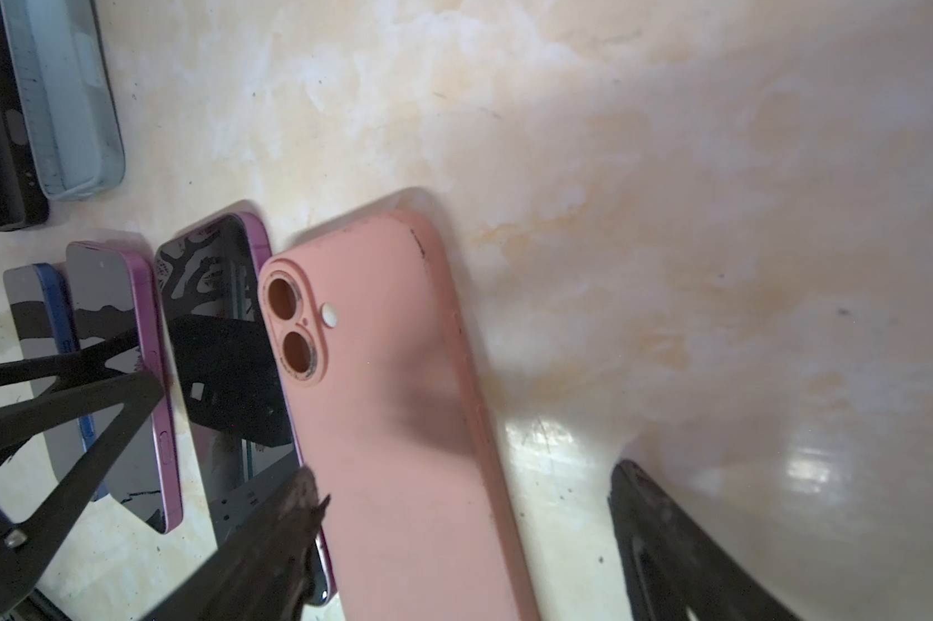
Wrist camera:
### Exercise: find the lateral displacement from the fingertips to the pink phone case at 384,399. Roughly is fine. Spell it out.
left: twenty-four millimetres

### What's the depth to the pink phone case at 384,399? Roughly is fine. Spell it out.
one hundred eighteen millimetres

